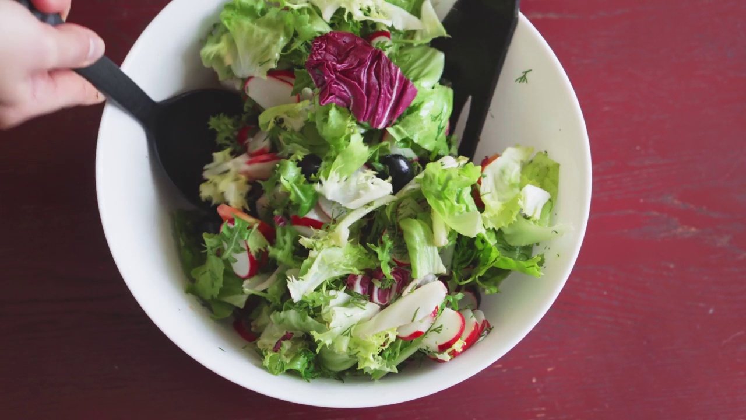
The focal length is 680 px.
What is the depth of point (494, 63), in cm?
43.5
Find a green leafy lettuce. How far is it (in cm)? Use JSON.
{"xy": [421, 248], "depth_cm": 39.5}
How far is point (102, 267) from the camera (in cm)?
45.7
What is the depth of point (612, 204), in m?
0.491
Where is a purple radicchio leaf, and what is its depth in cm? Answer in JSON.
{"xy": [359, 79], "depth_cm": 39.5}
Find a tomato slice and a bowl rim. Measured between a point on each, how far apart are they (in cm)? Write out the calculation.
Tomato slice: at (253, 221), depth ≈ 41.0 cm
Bowl rim: at (416, 390), depth ≈ 38.9 cm
Difference in the image plane ≈ 13.7 cm
Depth difference = 41.0 - 38.9 = 2.1 cm
Straight-line distance = √(difference in the image plane² + depth difference²) = √(13.7² + 2.1²) = 13.9 cm
